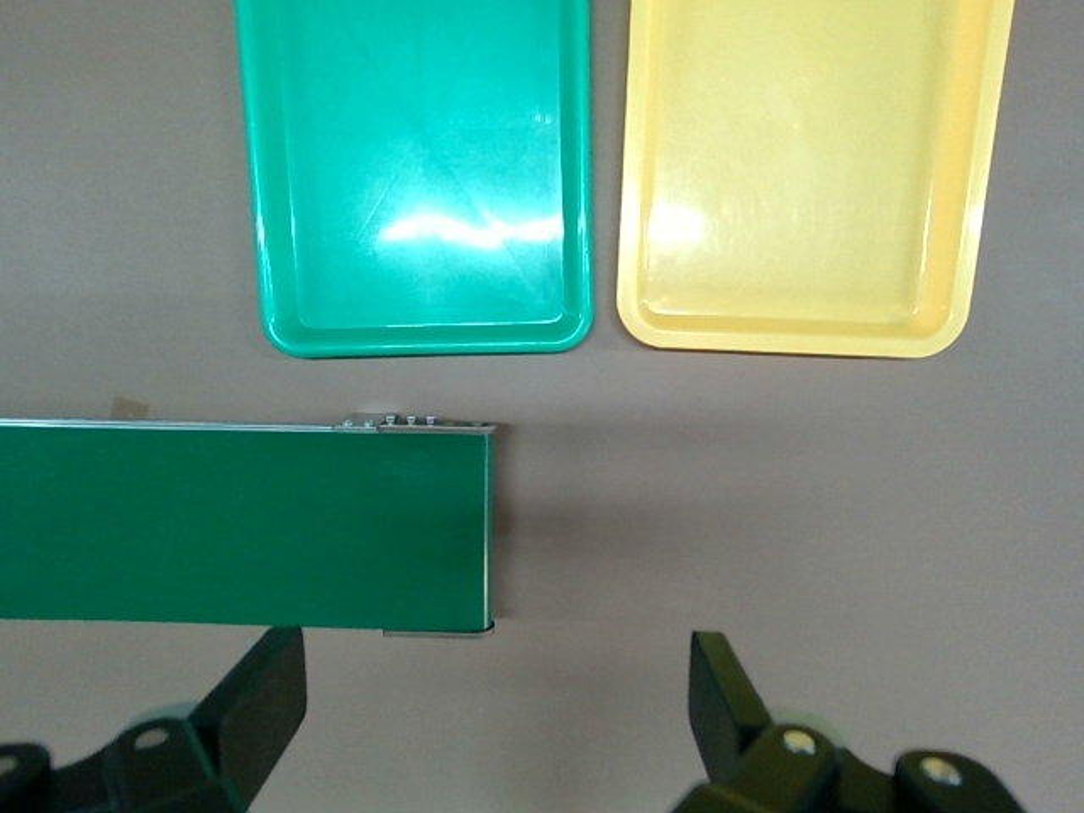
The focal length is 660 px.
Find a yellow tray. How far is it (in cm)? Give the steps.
Pixel: (810, 136)
Edges: (626, 166), (986, 180)
Size in pixels = √((986 - 626)² + (180 - 166)²) = 360 px
True size ≈ 26.1 cm
Depth = focal length · true size / size in pixels = 660 · 26.1 / 360 = 47.9 cm
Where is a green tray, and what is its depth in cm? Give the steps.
Pixel: (419, 127)
Edges: (251, 179), (590, 175)
Size in pixels = √((590 - 251)² + (179 - 175)²) = 339 px
True size ≈ 25.1 cm
Depth = focal length · true size / size in pixels = 660 · 25.1 / 339 = 48.9 cm
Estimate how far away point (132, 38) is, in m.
0.49
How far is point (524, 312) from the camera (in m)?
0.52
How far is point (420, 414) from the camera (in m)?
0.53
